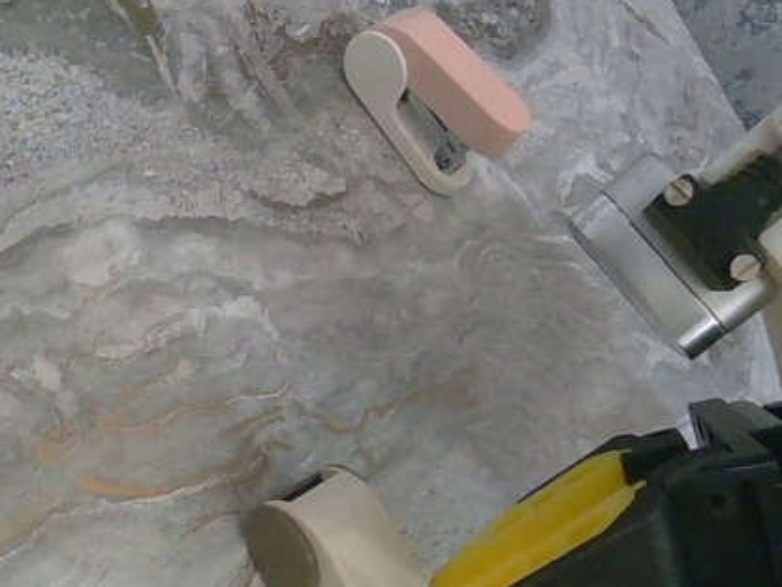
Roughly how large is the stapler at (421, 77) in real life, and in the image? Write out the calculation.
Physical span ≈ 5.8 cm
Opposite edges: (377, 23), (483, 155)
Span in the image = sqrt((483 - 377)^2 + (155 - 23)^2) = 169 px
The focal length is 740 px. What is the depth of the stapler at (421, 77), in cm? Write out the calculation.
Depth = focal length * physical span / span in the image = 740 * 5.8 / 169 = 25.4 cm
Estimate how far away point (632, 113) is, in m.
0.400
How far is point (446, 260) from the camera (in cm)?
27.7
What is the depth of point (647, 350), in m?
0.340
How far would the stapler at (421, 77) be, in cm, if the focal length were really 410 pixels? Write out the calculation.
Depth = focal length * physical span / span in the image = 410 * 5.8 / 169 = 14.1 cm
